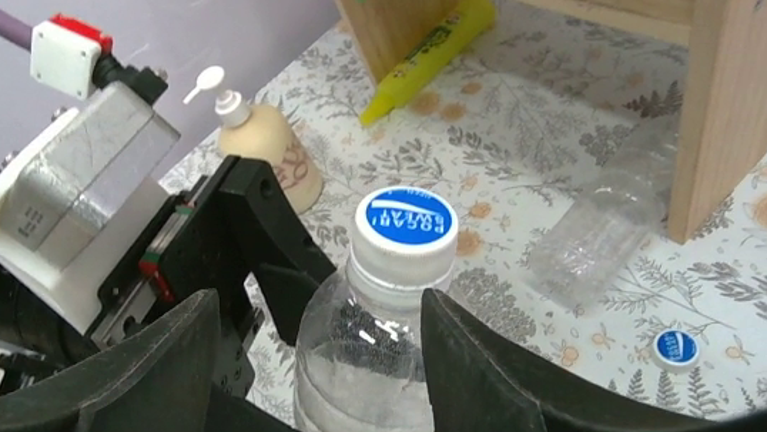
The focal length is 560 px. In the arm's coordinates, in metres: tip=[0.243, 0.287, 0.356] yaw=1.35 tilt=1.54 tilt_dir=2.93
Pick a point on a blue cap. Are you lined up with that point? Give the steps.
Blue cap: at (407, 227)
Spot straight below the gripper: (362, 354)
Gap right in the image ≈ 0.025 m
Gap up in the image ≈ 0.019 m
Image right, in the arm's axes = (cos(yaw), sin(yaw)) = (cos(1.35), sin(1.35)) = (0.219, 0.976)
Image up, in the arm's axes = (-sin(yaw), cos(yaw)) = (-0.976, 0.219)
Move = gap right * image right + gap up * image up = 0.025 * (0.219, 0.976) + 0.019 * (-0.976, 0.219) = (-0.013, 0.029) m
Goal = tip + move = (0.243, 0.287) + (-0.013, 0.029) = (0.230, 0.316) m
Distance to move = sqrt((-0.013)^2 + 0.029^2) = 0.032 m
Lined up (within 0.02 m)? 0.032 >= 0.02, so no
